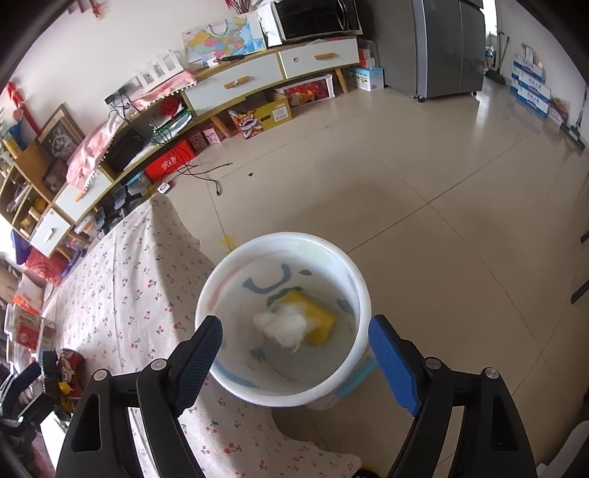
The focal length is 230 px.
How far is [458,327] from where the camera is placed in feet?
1.38

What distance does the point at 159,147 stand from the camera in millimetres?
854

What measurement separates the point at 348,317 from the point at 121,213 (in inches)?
48.04

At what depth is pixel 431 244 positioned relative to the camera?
0.54m

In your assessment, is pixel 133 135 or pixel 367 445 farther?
pixel 133 135

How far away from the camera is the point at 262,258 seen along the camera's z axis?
0.29 metres

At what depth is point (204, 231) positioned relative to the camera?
74.7 centimetres

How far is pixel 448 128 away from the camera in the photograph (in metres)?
0.78

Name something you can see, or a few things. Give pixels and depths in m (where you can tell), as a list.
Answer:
- red wrapper (68,367)
- table (121,287): 0.280 m
- crumpled white paper wad (285,325)

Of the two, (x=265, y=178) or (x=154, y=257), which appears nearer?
(x=154, y=257)

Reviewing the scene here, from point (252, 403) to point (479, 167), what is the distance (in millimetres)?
1036

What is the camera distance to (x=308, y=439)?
0.38 meters

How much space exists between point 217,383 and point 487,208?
33.61 inches

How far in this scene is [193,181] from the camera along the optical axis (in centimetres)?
92.7

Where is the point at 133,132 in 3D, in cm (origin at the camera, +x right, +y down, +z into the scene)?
(-85.9, -67.0, 82.7)

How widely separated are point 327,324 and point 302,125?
97.6 cm

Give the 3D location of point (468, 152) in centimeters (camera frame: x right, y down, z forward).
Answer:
(73.8, -45.8, 68.0)

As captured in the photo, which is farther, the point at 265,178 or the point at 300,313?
the point at 265,178
